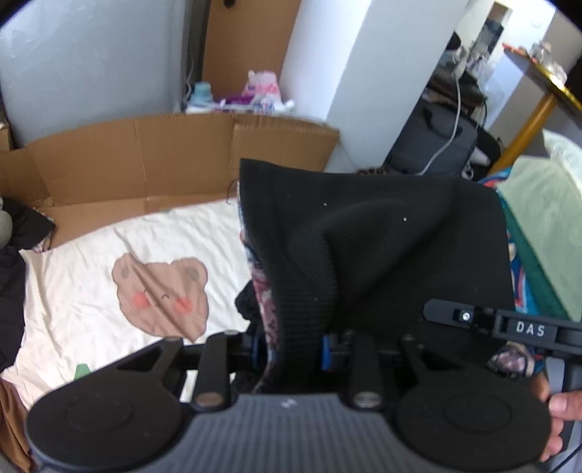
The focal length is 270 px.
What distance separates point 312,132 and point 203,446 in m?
0.56

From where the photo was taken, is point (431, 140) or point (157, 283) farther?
point (431, 140)

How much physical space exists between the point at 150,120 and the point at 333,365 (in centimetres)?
55.4

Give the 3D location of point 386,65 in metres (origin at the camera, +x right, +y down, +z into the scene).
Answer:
(0.204, -0.367, 0.438)

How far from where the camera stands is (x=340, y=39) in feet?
1.41

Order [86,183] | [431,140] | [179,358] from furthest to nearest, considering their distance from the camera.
[431,140] > [86,183] > [179,358]

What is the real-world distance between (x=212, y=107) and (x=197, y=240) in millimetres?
298

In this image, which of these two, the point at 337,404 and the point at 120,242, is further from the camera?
the point at 120,242

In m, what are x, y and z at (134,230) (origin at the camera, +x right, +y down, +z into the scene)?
(-0.342, -0.029, 0.537)

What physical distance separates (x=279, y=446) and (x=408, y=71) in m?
0.64

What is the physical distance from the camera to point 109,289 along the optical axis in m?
0.45

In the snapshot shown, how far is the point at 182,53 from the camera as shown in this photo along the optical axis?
1.387 ft

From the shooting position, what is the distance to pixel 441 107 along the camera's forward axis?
68.9 centimetres

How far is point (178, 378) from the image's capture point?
7.5 centimetres

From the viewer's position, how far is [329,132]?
540mm

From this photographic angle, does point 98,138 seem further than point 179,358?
Yes

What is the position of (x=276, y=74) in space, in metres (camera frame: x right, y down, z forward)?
(-0.030, -0.513, 0.701)

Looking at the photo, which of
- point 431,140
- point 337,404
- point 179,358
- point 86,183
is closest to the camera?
point 337,404

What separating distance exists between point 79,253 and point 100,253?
5.6 centimetres

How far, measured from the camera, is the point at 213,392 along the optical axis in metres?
0.06

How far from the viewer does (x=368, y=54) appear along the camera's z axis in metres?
0.41

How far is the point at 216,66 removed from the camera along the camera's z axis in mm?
631

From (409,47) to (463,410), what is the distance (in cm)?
60.7
